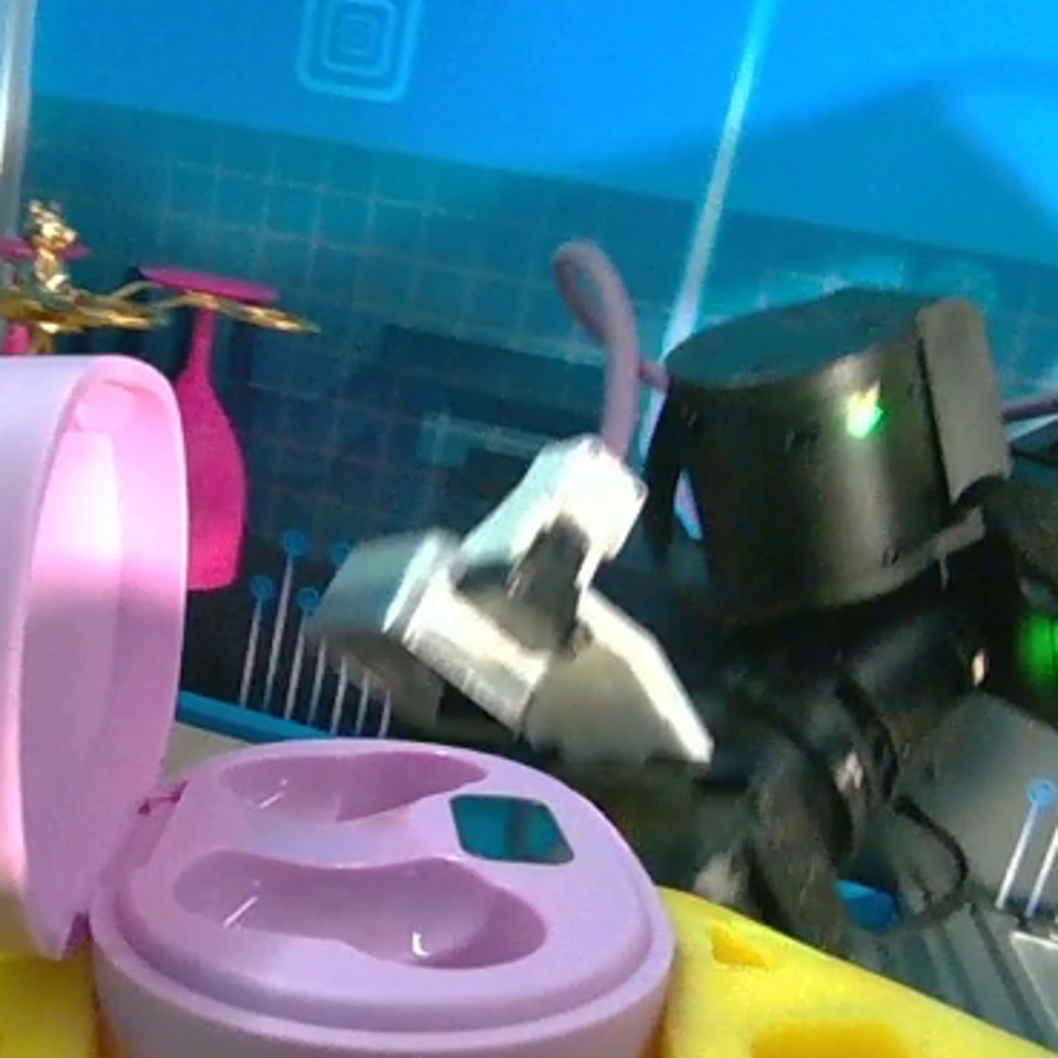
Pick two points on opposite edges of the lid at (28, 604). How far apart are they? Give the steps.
Actual size ~ 3.5 cm
Edge pixels: (6, 951), (45, 356)
Size in the image = sqrt((45 - 6)**2 + (951 - 356)**2) = 596 px
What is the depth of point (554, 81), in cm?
69.7
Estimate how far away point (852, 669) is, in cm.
26.7
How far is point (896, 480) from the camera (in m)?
0.251
